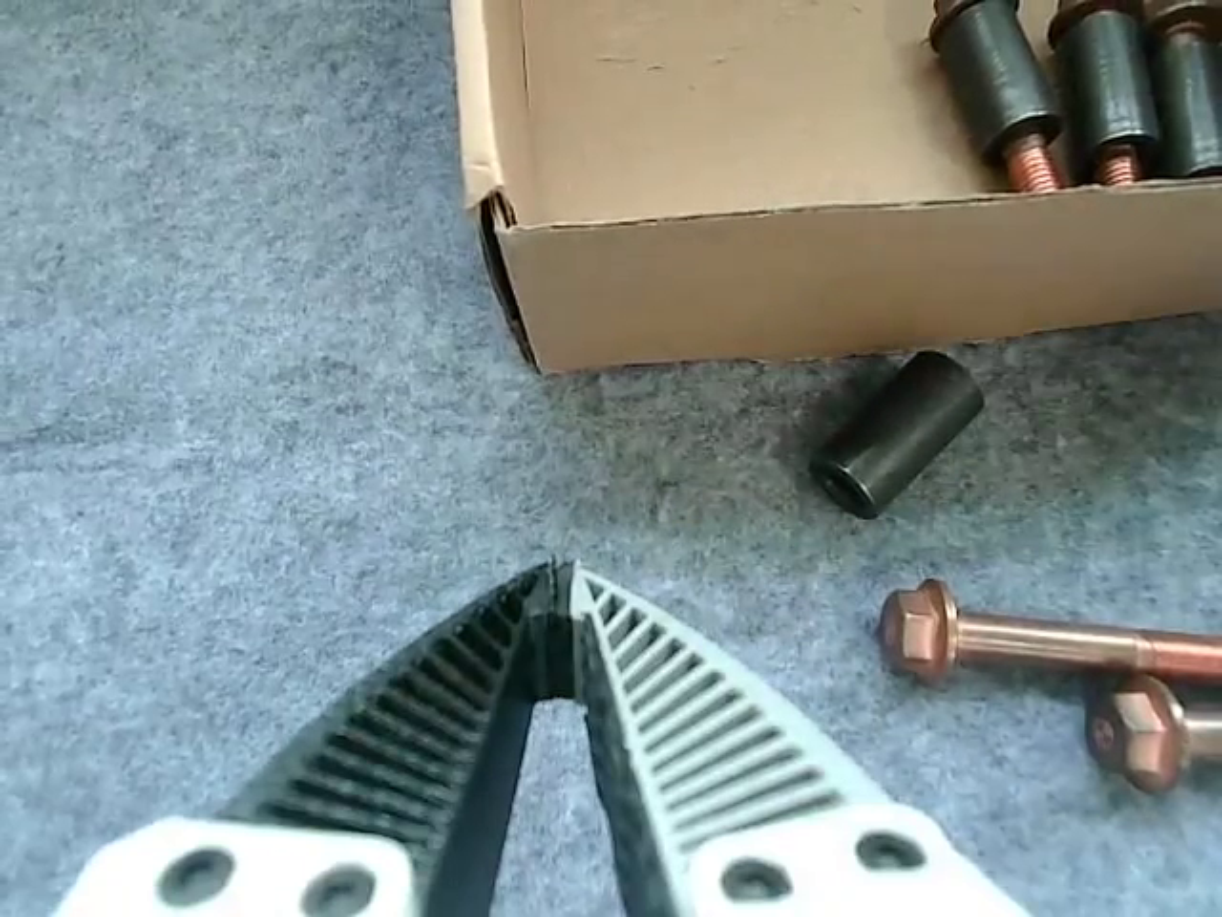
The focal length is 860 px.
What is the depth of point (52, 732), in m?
0.173
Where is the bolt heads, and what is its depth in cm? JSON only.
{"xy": [921, 627], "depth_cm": 15.9}
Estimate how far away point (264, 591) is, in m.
0.179
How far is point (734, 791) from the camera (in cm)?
8.4
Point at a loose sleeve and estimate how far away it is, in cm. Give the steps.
Location: (900, 434)
Edge pixels: (831, 499), (963, 367)
Size in the image = sqrt((963 - 831)^2 + (499 - 367)^2) = 187 px
Actual size: about 3.7 cm
Depth = focal length * actual size / size in the image = 860 * 3.7 / 187 = 17.0 cm
